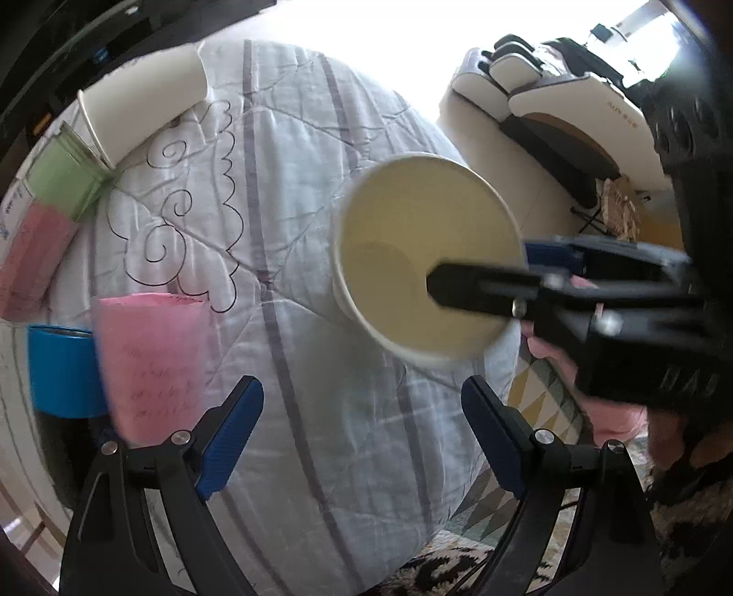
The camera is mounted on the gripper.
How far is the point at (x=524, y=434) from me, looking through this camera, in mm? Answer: 69 mm
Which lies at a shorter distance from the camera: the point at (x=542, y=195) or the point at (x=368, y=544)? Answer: The point at (x=368, y=544)
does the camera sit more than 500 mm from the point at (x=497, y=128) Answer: Yes
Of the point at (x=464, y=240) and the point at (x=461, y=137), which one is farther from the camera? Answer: The point at (x=461, y=137)
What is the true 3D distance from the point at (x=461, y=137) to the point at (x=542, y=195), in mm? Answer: 562 mm
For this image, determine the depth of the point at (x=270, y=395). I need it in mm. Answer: 154 mm
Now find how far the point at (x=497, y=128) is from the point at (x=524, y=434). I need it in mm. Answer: 1692 mm
